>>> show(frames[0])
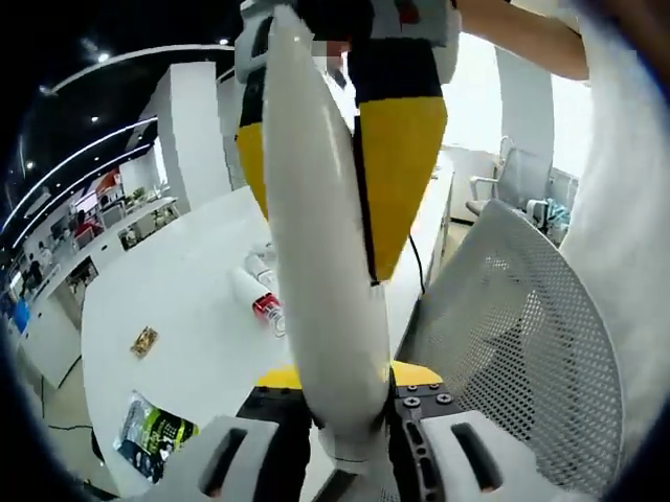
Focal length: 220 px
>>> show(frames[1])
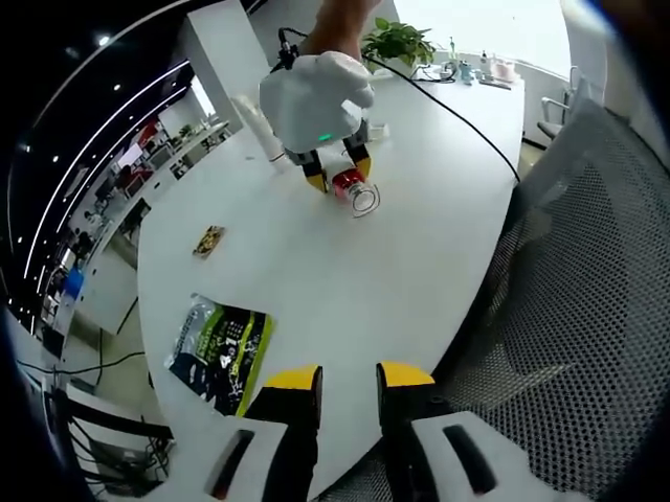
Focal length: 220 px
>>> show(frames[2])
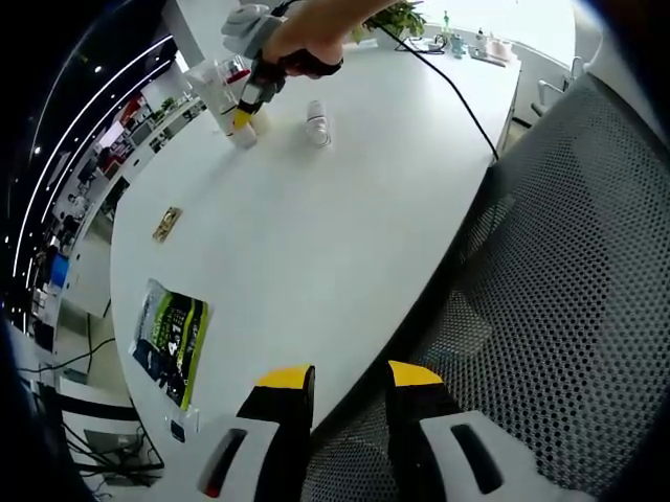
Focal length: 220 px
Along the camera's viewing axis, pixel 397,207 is 18 cm out.
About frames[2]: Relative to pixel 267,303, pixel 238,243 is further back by 4 cm.
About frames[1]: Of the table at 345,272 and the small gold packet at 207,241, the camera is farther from the small gold packet.
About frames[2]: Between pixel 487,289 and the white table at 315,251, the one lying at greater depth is the white table at 315,251.
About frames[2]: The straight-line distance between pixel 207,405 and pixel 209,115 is 93 cm.
